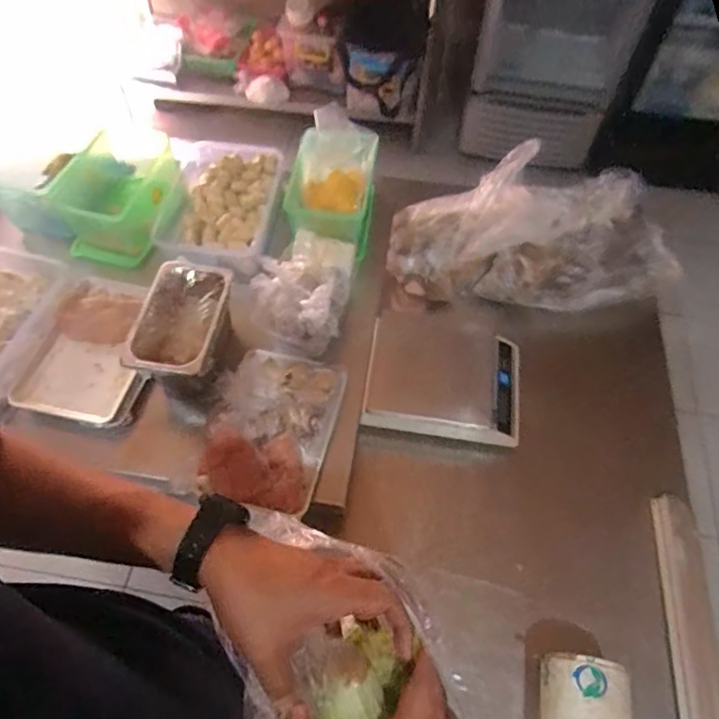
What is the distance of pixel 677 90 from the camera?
1.88 metres

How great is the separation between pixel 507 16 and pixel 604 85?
1.710 ft

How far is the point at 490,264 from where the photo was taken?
90.7cm

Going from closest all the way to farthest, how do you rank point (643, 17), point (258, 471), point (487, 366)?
point (258, 471), point (487, 366), point (643, 17)

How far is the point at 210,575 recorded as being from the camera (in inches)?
14.73

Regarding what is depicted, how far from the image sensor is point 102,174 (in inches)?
37.03

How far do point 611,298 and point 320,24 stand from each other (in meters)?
1.68

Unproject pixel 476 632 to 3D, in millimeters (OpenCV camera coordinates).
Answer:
(150, 352, 690)

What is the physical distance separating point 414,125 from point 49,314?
1844 millimetres

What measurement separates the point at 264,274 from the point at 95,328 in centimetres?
25.5

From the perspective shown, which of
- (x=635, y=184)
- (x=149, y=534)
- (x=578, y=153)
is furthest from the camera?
(x=578, y=153)

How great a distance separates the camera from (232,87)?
83.20 inches

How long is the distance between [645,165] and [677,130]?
0.521 ft

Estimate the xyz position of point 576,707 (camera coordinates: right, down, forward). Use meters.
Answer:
(0.230, 0.369, 0.567)

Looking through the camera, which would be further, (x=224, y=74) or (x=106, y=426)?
(x=224, y=74)

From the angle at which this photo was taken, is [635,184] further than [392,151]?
No

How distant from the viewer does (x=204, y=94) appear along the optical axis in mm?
2145

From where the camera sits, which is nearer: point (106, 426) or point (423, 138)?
point (106, 426)

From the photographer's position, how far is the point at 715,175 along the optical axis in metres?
2.00

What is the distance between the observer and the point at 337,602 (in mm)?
372

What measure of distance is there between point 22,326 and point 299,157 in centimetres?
49.3

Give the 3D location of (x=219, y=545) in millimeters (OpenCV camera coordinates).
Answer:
(-99, 132, 379)

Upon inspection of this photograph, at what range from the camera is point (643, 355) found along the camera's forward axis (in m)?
0.84
